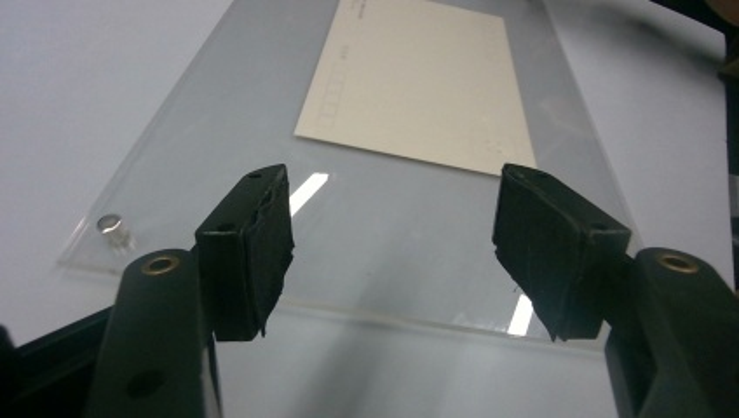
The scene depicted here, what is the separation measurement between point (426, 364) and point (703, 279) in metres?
0.093

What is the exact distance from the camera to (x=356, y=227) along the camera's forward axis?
16.7 cm

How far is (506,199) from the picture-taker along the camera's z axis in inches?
3.94

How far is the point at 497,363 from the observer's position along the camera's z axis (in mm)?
141

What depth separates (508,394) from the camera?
0.135 meters

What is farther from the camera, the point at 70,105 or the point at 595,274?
the point at 70,105

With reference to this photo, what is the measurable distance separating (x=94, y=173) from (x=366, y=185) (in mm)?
119

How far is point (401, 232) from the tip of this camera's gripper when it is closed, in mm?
58

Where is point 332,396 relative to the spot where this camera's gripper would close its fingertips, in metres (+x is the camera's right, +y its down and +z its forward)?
(-0.023, 0.056, 0.013)

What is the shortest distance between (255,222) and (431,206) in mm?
117

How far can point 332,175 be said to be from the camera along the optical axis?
18.3 centimetres

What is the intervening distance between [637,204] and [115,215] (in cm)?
25.8

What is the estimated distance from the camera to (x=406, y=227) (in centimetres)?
17.2

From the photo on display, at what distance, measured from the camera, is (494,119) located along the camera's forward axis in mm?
233

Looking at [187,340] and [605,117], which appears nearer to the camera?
[187,340]

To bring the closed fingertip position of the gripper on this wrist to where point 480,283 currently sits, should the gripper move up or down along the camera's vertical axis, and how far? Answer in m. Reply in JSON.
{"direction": "down", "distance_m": 0.025}

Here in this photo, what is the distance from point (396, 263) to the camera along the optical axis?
0.160 m

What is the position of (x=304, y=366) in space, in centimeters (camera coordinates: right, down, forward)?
(-2.2, 5.5, 12.9)

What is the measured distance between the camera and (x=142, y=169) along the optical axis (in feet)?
0.542

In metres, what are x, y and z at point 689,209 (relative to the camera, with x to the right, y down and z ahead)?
(0.184, 0.001, 0.214)

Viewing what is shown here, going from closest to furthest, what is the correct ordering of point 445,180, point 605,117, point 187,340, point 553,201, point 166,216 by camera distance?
point 187,340, point 553,201, point 166,216, point 445,180, point 605,117

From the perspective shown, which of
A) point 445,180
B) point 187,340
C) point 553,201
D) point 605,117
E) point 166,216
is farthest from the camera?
point 605,117

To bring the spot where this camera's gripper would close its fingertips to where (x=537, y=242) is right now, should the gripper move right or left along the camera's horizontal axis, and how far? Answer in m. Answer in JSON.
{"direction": "right", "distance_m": 0.028}

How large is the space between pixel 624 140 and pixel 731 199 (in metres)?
0.068

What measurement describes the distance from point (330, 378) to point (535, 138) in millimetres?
183

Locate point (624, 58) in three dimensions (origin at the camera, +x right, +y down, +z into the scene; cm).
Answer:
(21.9, -12.8, 31.8)

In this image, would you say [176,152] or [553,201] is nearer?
[553,201]
